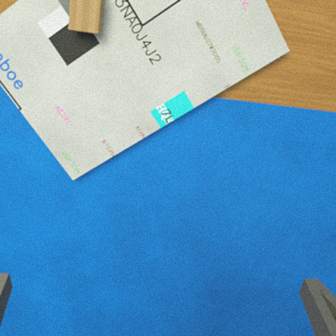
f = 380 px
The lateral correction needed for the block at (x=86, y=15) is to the left.
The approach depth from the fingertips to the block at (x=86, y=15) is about 9.8 inches.
